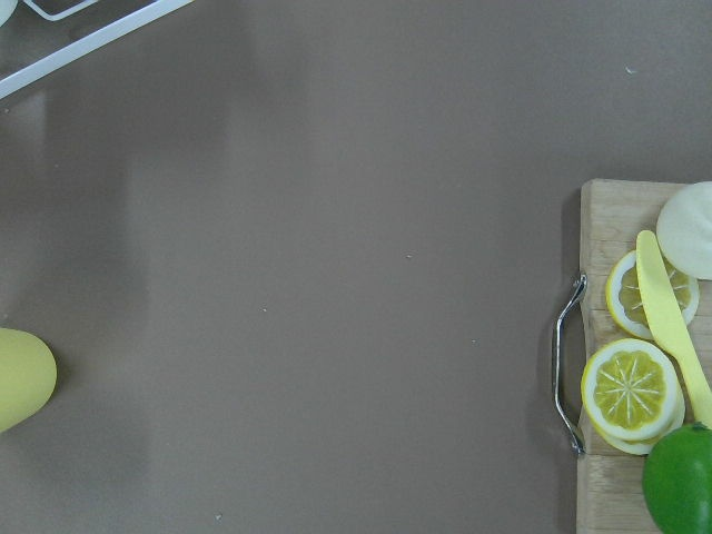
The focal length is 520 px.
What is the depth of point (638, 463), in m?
0.32
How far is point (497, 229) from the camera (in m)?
0.34
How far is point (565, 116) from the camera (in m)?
0.35
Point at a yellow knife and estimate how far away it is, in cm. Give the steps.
Location: (669, 313)
Opposite edges: (653, 338), (686, 326)
Size in the image = sqrt((686 - 653)^2 + (338 - 326)^2) = 35 px
True size: about 2.2 cm
Distance from the camera = focal length * true size / size in the image = 520 * 2.2 / 35 = 32.7 cm
